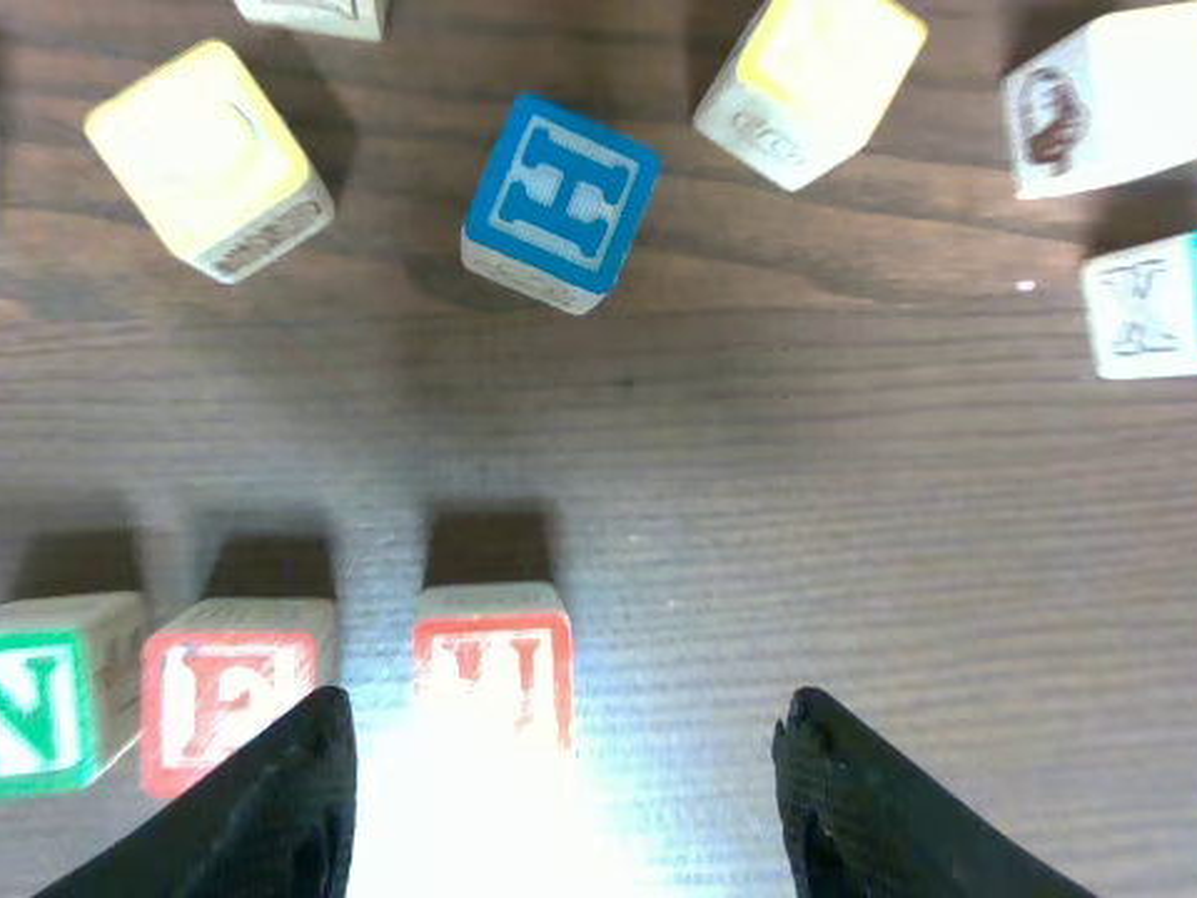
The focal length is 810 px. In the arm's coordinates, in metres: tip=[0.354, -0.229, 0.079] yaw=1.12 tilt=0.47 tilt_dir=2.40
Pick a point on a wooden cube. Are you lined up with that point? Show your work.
Wooden cube: pixel (1128, 101)
Where the gripper would land: (509, 624)
Offset right in the picture: about 0.126 m
Offset up in the picture: about 0.107 m
Picture right, in the arm's axes = (cos(yaw), sin(yaw)) = (cos(1.12), sin(1.12)) = (0.436, 0.900)
Picture up, in the arm's axes = (-sin(yaw), cos(yaw)) = (-0.900, 0.436)
Move = offset right * picture right + offset up * picture up = 0.126 * (0.436, 0.900) + 0.107 * (-0.900, 0.436) = (-0.041, 0.160) m
New position = tip + move = (0.354, -0.229) + (-0.041, 0.160) = (0.313, -0.069) m
Length of the move = sqrt((-0.041)^2 + 0.160^2) = 0.165 m
Lined up (within 0.02 m)? 0.165 >= 0.02, so no
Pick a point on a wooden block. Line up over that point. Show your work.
Wooden block: pixel (23, 674)
Where the gripper would land: (509, 624)
Offset right in the picture: about -0.087 m
Offset up in the picture: about -0.008 m
Picture right, in the arm's axes = (cos(yaw), sin(yaw)) = (cos(1.12), sin(1.12)) = (0.436, 0.900)
Picture up, in the arm's axes = (-sin(yaw), cos(yaw)) = (-0.900, 0.436)
Move = offset right * picture right + offset up * picture up = -0.087 * (0.436, 0.900) + (-0.008) * (-0.900, 0.436) = (-0.031, -0.082) m
New position = tip + move = (0.354, -0.229) + (-0.031, -0.082) = (0.323, -0.311) m
Length of the move = sqrt((-0.031)^2 + (-0.082)^2) = 0.088 m
Lined up to begin with (within 0.02 m)? 0.088 >= 0.02, so no
